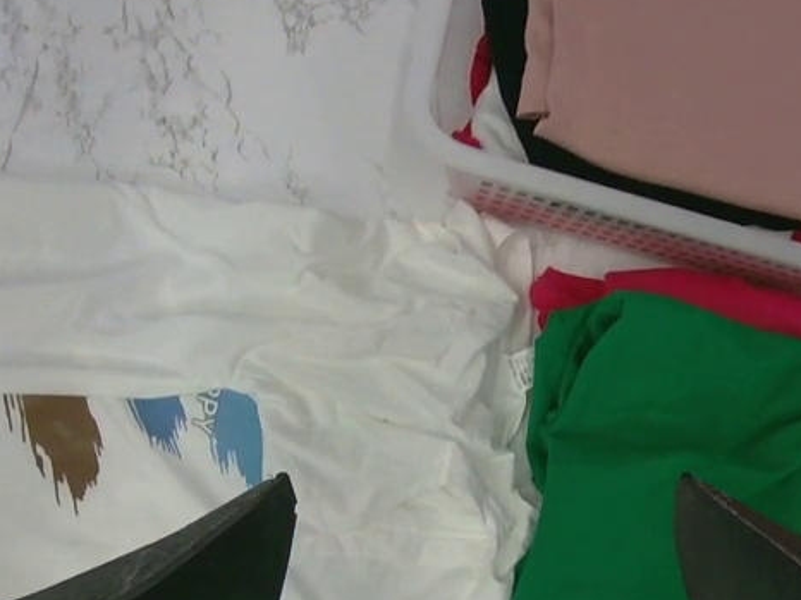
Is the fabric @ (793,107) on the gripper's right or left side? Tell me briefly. The fabric @ (793,107)? right.
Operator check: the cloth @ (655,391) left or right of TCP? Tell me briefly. That's right.
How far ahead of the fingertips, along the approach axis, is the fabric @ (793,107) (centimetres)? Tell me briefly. Approximately 30.8 centimetres.
